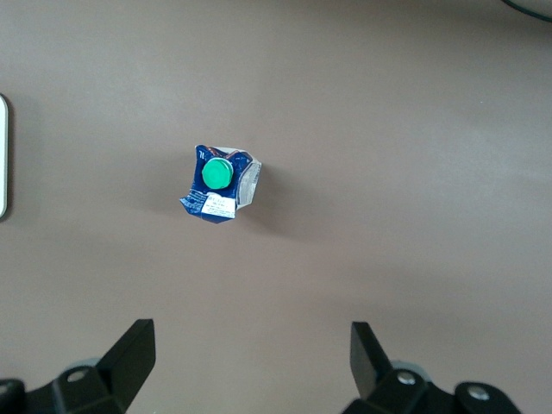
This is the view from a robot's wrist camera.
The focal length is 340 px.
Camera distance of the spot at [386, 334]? 0.587 m
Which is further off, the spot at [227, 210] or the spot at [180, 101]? The spot at [180, 101]
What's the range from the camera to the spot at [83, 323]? 0.595 m
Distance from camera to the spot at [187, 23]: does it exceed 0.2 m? Yes
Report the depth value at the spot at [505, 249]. 0.563 m
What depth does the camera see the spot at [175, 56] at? 0.530 m
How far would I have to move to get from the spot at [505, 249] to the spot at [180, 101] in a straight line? 0.598 m
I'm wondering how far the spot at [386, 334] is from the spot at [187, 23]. 0.617 m
